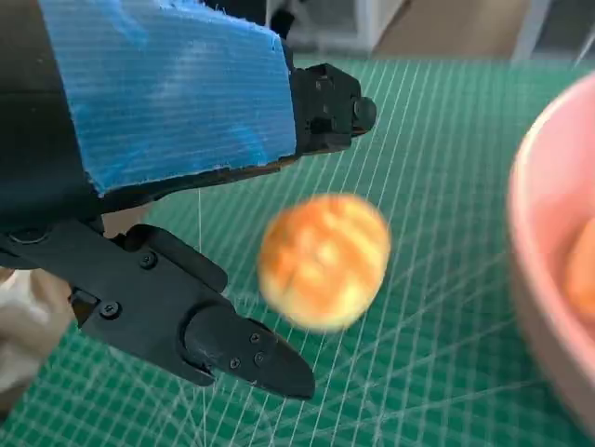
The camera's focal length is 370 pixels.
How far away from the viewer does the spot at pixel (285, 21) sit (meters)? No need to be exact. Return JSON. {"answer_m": 1.35}
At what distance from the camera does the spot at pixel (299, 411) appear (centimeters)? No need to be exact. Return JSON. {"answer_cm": 18}
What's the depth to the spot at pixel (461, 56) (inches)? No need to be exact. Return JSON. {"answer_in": 56}
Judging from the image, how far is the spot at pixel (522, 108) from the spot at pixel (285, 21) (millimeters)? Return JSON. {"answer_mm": 1277}
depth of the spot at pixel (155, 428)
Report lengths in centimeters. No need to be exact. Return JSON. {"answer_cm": 19}
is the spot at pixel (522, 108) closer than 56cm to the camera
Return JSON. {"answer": true}
